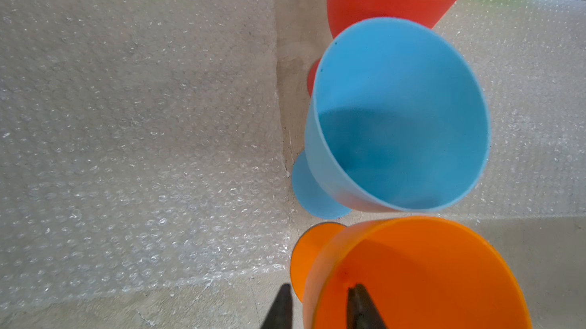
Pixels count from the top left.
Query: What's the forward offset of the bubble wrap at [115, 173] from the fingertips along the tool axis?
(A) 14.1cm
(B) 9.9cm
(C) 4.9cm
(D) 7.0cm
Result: A
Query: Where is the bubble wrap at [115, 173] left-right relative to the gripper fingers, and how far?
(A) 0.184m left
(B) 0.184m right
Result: A
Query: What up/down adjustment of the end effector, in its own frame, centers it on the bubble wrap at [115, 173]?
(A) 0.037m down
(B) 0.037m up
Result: A
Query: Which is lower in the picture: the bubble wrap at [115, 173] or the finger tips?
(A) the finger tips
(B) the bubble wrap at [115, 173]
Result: A
